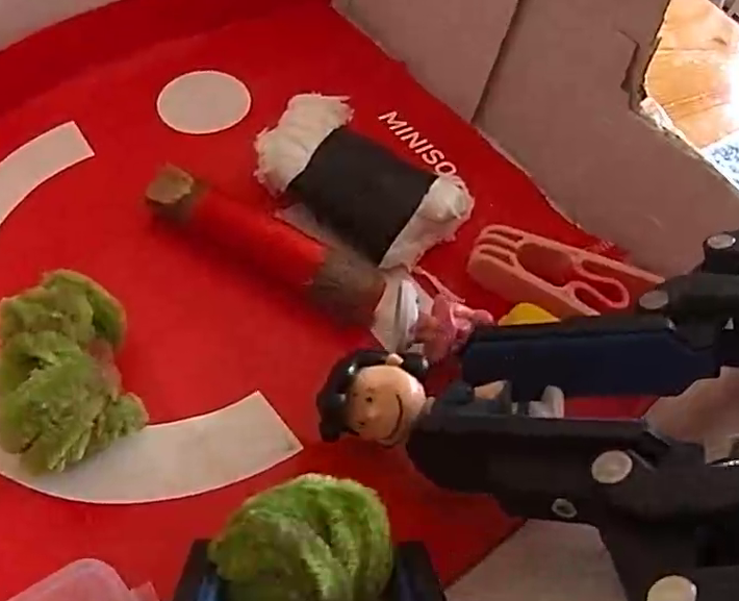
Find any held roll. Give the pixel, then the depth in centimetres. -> can't see any held roll
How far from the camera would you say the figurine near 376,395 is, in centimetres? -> around 13.3 cm
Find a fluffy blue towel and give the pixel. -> no fluffy blue towel in this image
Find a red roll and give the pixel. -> 261,244
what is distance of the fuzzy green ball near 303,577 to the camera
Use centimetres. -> around 9.8 cm
